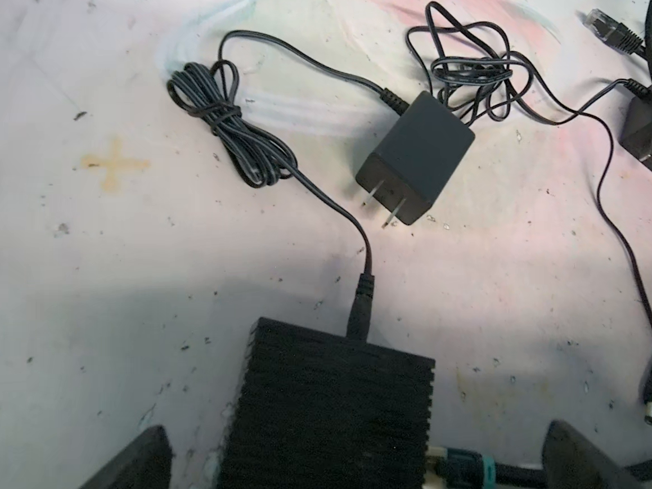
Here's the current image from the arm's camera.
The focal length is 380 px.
Input: After a vertical cut through the gripper's center, which piece, right or left, should I keep to get rid of the teal clip near (489, 475)?
Output: left
Input: If the gripper moved sideways into the teal clip near (489, 475), which side of the gripper, right or left, would trail behind the contact, as the camera sees it?
Output: left
